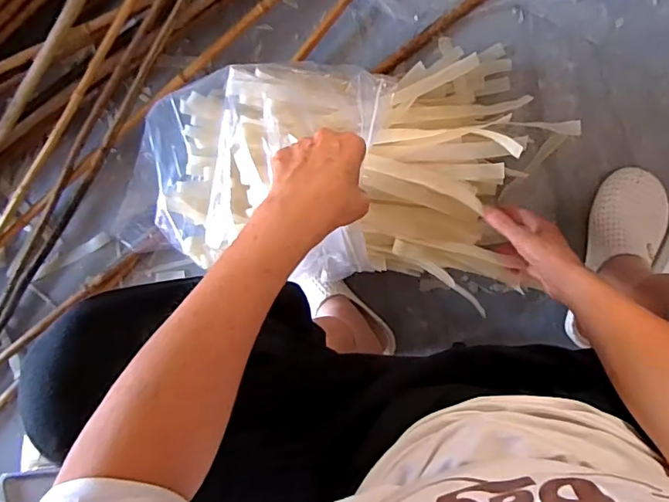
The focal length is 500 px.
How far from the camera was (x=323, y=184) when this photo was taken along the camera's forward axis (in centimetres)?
35.3

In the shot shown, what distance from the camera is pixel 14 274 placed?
0.795 metres

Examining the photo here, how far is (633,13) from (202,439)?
0.721m

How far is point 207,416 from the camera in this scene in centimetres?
31.1

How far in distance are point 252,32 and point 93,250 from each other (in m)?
0.411

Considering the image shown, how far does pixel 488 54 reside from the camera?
672mm

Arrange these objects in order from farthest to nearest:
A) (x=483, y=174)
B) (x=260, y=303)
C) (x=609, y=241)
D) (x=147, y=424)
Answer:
(x=609, y=241)
(x=483, y=174)
(x=260, y=303)
(x=147, y=424)

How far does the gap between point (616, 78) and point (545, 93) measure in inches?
3.52

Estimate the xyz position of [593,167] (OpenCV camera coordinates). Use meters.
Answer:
(0.348, -0.112, 0.672)

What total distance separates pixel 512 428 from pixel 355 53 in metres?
0.543

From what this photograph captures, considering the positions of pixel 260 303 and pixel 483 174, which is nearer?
pixel 260 303

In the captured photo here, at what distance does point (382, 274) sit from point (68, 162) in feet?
1.605

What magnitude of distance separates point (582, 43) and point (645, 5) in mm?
88

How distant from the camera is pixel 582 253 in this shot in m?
0.688

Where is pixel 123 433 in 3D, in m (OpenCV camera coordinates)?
(-0.117, 0.101, 0.277)

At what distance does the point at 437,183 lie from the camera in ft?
1.870

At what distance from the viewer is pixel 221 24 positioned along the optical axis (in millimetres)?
719

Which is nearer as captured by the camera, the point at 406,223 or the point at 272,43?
the point at 406,223

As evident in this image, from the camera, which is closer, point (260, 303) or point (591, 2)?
point (260, 303)

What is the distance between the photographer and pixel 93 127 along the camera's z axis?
739mm

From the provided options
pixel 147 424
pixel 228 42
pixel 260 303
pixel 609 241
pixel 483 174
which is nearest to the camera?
pixel 147 424

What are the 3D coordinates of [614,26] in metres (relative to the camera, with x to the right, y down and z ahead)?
(0.367, -0.294, 0.654)

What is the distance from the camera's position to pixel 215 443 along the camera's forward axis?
32.1 centimetres
